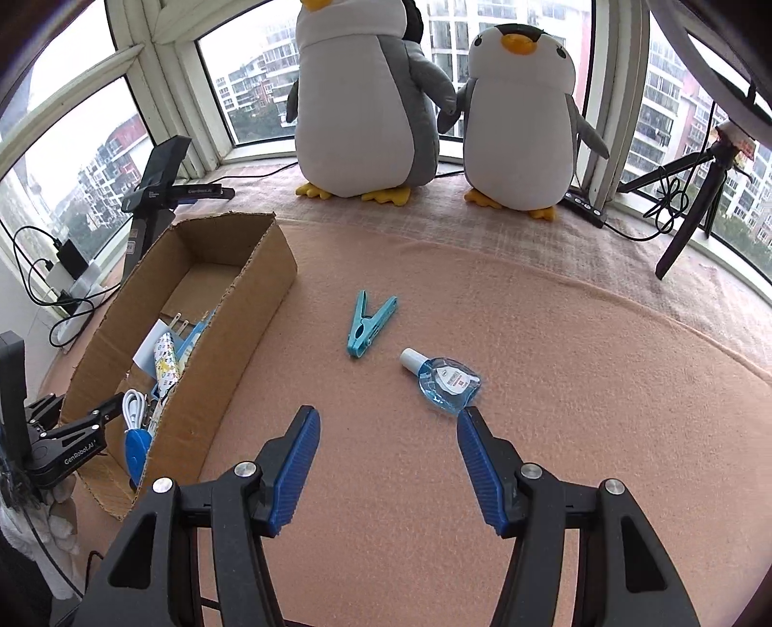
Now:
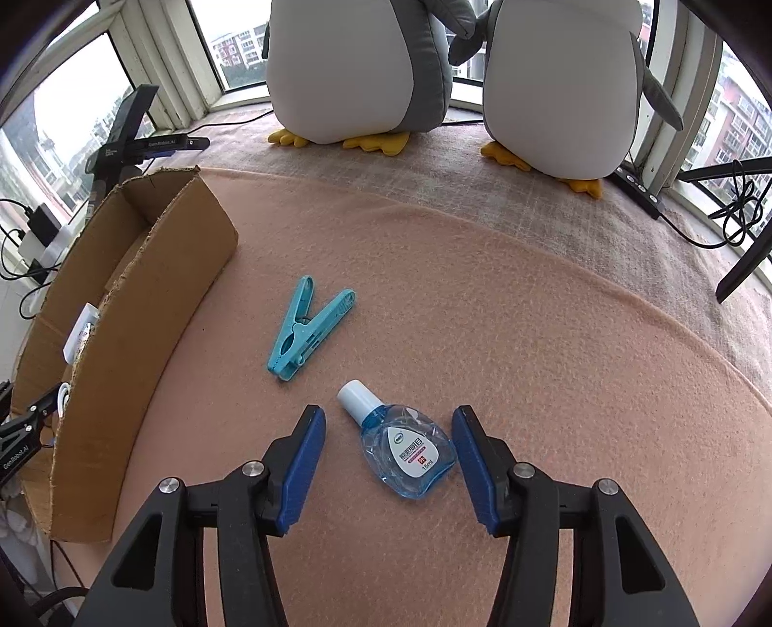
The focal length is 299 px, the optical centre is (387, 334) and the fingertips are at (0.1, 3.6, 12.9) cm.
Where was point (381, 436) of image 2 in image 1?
[432, 375]
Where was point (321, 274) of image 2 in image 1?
[369, 289]
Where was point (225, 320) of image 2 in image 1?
[300, 325]
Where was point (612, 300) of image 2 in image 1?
[566, 287]
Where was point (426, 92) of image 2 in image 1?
[423, 155]
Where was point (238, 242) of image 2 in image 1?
[297, 271]
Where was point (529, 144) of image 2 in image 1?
[499, 187]
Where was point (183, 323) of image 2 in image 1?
[263, 329]
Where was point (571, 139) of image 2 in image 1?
[527, 182]
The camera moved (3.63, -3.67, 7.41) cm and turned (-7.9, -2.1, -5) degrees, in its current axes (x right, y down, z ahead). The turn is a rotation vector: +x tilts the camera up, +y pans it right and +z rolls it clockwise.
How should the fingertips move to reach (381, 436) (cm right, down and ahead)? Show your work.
Match in image 1: (432, 375)
Lens distortion: small
With the camera's turn undone = (432, 375) rotated by (7.9, 2.1, 5) degrees = (441, 338)
Disparity in y = 338 - 436 = -98 px
Pixels from centre = 338 - 334 = 4 px
Depth = (focal length × move down - pixels from centre × move ahead) / disparity = (299 × (-3.67) - 4 × 7.41) / (-98) = (-1097.33 - 29.64) / (-98) = -1126.97 / (-98) = 11.5 cm
Right of the camera ≈ -0.3 cm
Down from the camera ≈ 4.1 cm
Offset = (right, down, depth) - fingertips = (-0.3, 4.1, 11.5) - (0.1, 3.6, 12.9) = (-0.4, 0.5, -1.4) cm
Between the fingers? yes
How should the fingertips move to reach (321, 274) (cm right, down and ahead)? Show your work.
Match in image 1: (369, 289)
Lens distortion: small
With the camera's turn undone = (369, 289) rotated by (7.9, 2.1, 5) degrees = (386, 245)
Disparity in x = 386 - 321 = 65 px
Pixels from centre = 386 - 387 = -1 px
Depth = (focal length × move right - pixels from centre × move ahead) / disparity = (299 × 3.63 - (-1) × 7.41) / 65 = (1085.37 - (-7.41)) / 65 = 1092.78 / 65 = 16.8 cm
Right of the camera ≈ -3.9 cm
Down from the camera ≈ -3.5 cm
Offset = (right, down, depth) - fingertips = (-3.9, -3.5, 16.8) - (0.1, 3.6, 12.9) = (-4.0, -7.1, 3.9) cm
Between the fingers? no
